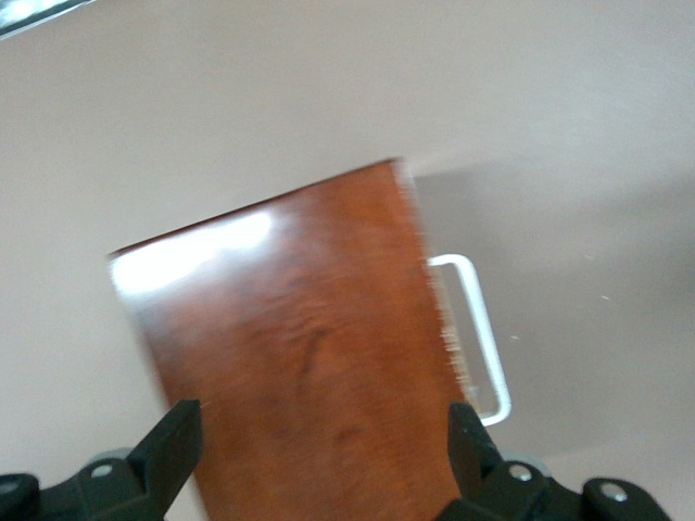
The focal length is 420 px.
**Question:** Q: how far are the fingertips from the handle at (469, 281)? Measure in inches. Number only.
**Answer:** 16.1

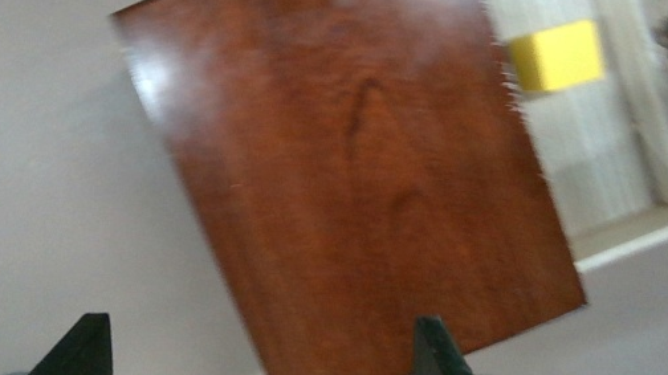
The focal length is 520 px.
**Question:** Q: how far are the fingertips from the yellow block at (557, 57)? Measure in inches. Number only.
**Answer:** 14.9

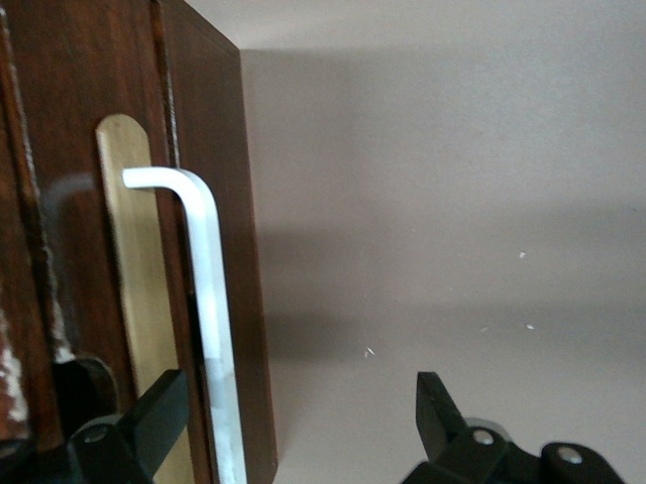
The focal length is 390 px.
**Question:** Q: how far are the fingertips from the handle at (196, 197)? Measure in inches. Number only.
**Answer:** 3.6

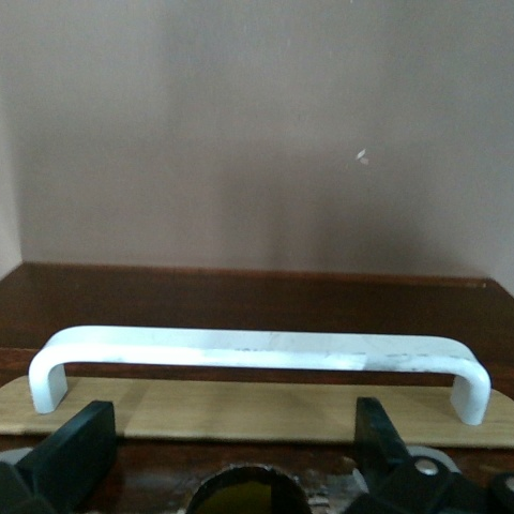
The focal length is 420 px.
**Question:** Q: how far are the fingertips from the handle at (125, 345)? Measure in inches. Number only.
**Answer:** 2.0

